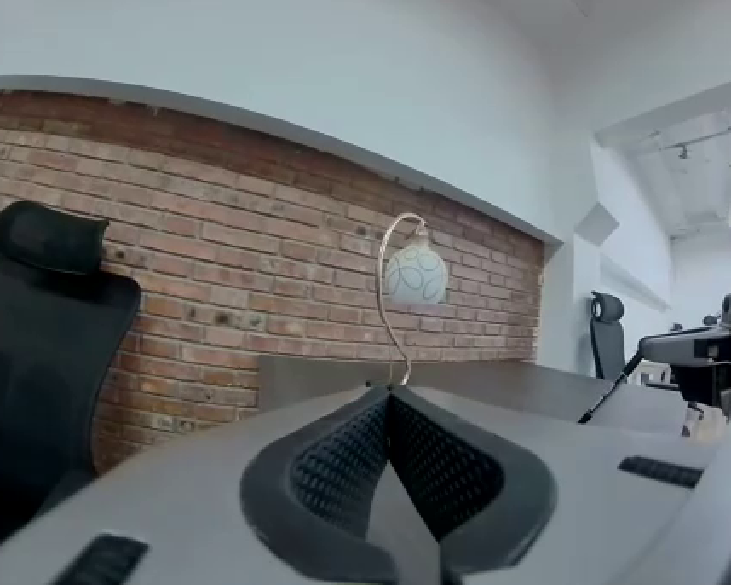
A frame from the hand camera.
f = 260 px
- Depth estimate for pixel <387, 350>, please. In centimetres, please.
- approximately 92.8 cm
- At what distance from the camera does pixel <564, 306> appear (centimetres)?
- approximately 116.7 cm
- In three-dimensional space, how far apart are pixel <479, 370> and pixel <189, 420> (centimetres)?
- approximately 98.5 cm
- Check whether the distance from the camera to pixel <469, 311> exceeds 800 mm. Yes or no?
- yes
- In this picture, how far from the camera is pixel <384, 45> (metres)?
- approximately 0.738 m
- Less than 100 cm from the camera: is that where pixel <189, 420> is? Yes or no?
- yes
